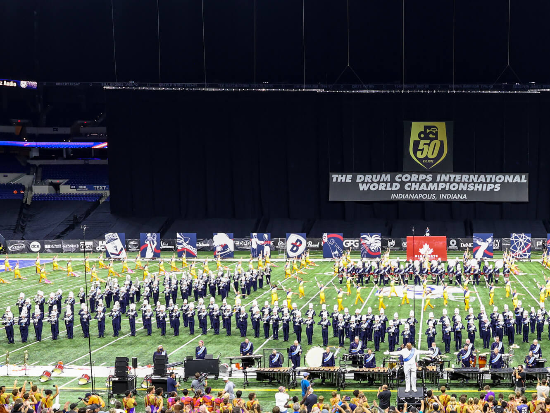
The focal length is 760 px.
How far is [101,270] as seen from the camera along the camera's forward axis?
3931 centimetres

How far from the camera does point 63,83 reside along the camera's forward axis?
5635cm

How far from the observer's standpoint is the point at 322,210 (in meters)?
53.0

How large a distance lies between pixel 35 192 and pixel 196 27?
63.9ft

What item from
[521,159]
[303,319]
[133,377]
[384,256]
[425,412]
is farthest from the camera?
[521,159]

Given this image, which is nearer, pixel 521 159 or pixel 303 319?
pixel 303 319

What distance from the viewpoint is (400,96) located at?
52.0m

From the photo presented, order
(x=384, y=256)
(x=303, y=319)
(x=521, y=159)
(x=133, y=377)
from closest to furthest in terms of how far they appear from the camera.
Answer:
1. (x=133, y=377)
2. (x=303, y=319)
3. (x=384, y=256)
4. (x=521, y=159)

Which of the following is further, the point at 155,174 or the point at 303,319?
the point at 155,174

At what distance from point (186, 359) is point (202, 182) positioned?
37223mm

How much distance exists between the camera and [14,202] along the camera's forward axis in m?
58.6

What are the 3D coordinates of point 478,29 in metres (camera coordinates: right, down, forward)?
(13.56, -11.76, 50.39)

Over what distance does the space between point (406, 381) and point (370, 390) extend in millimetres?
1344

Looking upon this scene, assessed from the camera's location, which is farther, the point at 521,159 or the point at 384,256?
the point at 521,159

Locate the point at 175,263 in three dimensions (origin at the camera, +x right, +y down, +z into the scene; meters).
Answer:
(-5.04, 3.03, 40.81)

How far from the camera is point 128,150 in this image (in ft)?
180

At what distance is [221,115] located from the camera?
54493mm

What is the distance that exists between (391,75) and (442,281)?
23763mm

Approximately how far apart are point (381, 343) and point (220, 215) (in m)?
33.9

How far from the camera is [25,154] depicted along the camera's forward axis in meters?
66.7

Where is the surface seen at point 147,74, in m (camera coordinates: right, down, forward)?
(-8.24, -8.68, 54.25)

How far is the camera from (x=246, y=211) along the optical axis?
54.4 m

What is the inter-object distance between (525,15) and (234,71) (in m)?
19.7
